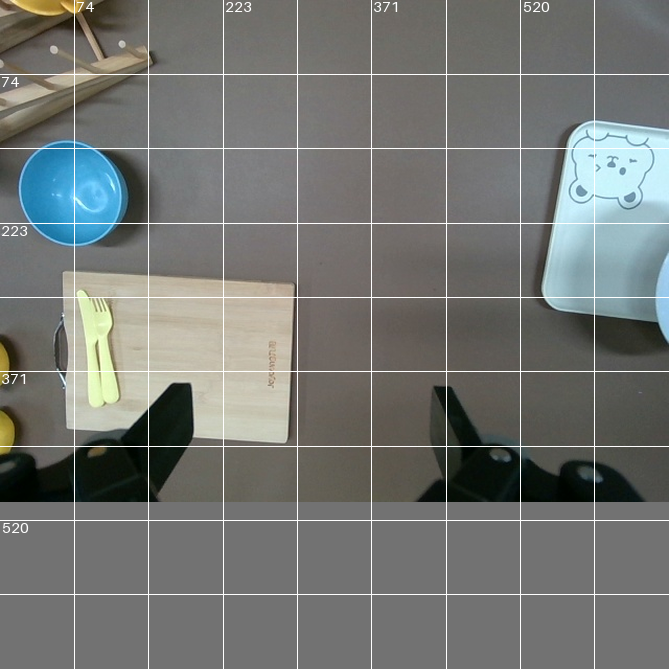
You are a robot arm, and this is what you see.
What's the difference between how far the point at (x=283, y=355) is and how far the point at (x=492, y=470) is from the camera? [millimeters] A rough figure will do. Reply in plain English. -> The point at (x=283, y=355) is 484 millimetres farther back.
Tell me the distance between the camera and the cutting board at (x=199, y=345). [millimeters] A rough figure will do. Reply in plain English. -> Maybe 583 millimetres.
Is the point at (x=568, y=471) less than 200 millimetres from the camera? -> yes
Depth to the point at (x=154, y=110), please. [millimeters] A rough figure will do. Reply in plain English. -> 562 millimetres.
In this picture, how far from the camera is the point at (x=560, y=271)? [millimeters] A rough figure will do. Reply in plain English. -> 577 millimetres or so.
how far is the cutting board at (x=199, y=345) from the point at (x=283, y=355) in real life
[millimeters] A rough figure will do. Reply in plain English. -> Roughly 123 millimetres.
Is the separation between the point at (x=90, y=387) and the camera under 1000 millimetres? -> yes
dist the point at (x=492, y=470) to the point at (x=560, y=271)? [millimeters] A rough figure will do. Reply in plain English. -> 555 millimetres or so.
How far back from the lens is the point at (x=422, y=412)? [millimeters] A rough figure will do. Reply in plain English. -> 604 millimetres from the camera.
